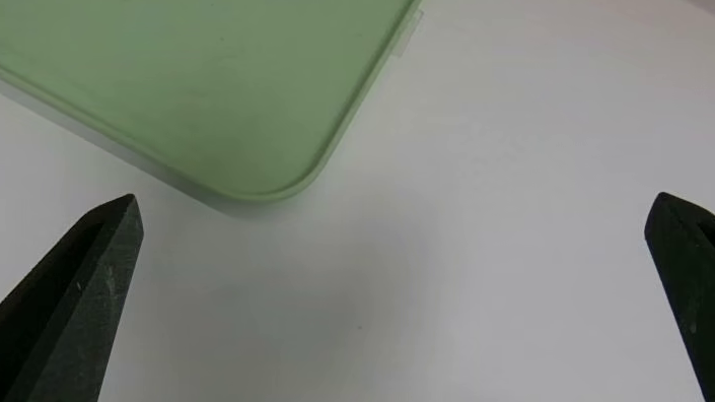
A string stretched from point (551, 114) to point (332, 114) would measure 11 centimetres.
Comparing how far point (422, 34) and point (20, 228) are from the camera, the nearer is point (20, 228).
Looking through the camera, point (551, 114) is about 33 centimetres away.
Along the camera's viewing axis, point (142, 57) is 31 centimetres out.
Point (20, 228) and point (226, 105) are 10 centimetres apart.
